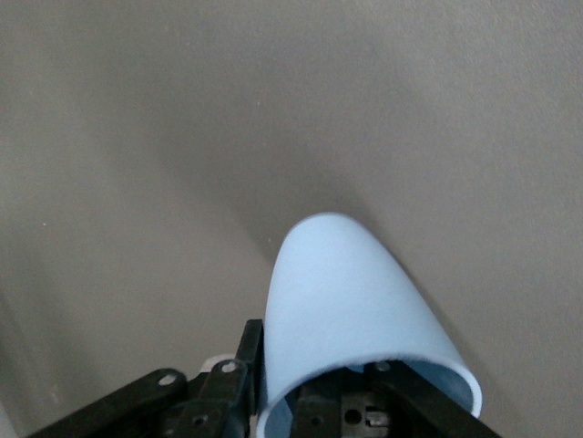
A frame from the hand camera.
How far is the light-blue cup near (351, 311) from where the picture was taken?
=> From the viewpoint of this photo, the light-blue cup near (351, 311) is 12.4cm away.
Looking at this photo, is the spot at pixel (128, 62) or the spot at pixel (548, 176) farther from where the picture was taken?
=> From the camera's viewpoint, the farther of the spot at pixel (128, 62) and the spot at pixel (548, 176) is the spot at pixel (128, 62).
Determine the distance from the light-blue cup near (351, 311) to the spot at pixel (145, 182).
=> Taking depth into account, the light-blue cup near (351, 311) and the spot at pixel (145, 182) are 23.9cm apart.
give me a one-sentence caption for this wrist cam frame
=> A black gripper at a light-blue cup-like object against a plain grey surface.
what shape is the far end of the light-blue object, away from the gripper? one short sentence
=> It's smoothly rounded, like a dome.
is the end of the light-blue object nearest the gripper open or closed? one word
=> Open
